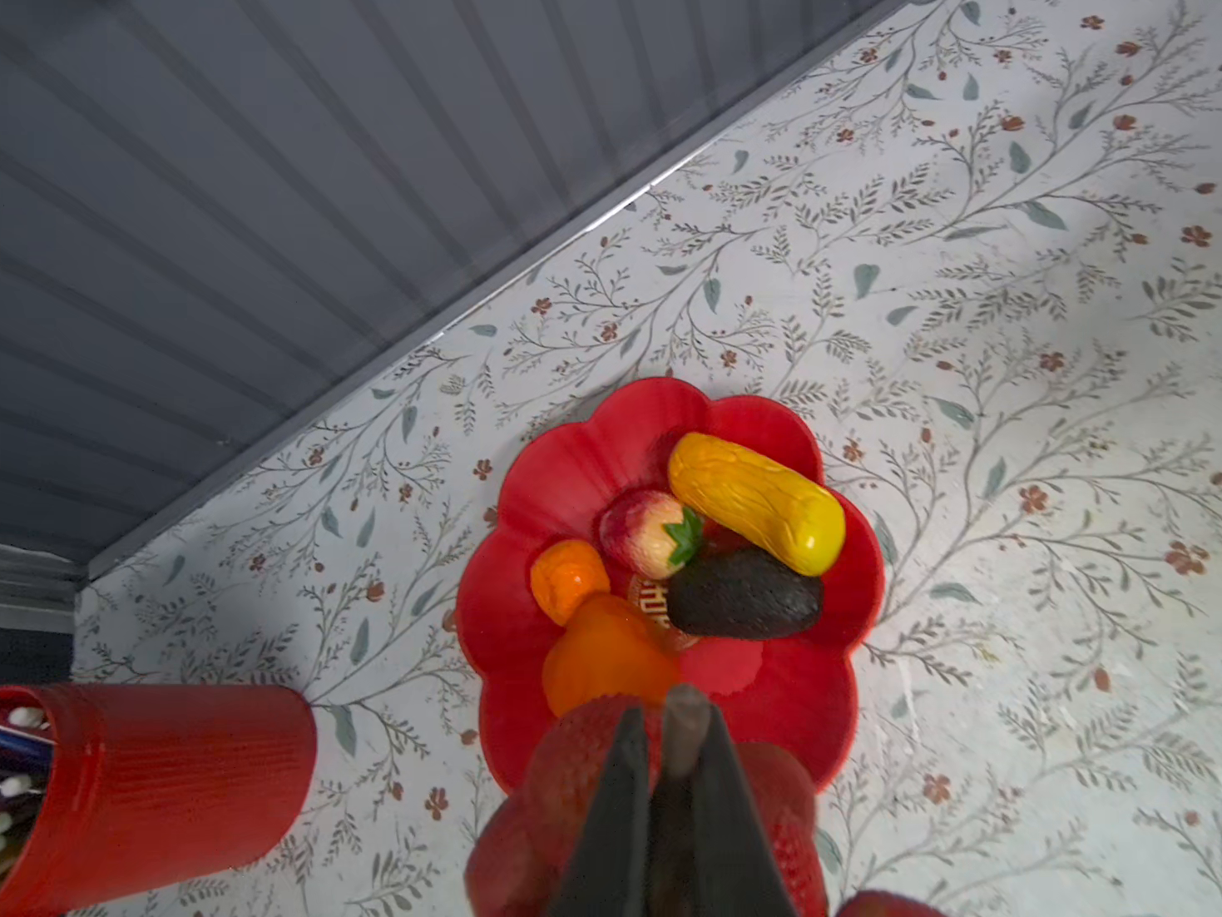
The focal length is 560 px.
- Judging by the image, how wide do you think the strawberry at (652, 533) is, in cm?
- ~6.0 centimetres.
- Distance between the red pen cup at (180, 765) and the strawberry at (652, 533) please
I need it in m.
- ~0.289 metres.
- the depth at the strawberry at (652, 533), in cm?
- ~34.1 centimetres.
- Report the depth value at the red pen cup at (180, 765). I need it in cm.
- ~31.3 centimetres.
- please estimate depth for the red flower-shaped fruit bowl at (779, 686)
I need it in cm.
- ~32.2 centimetres.
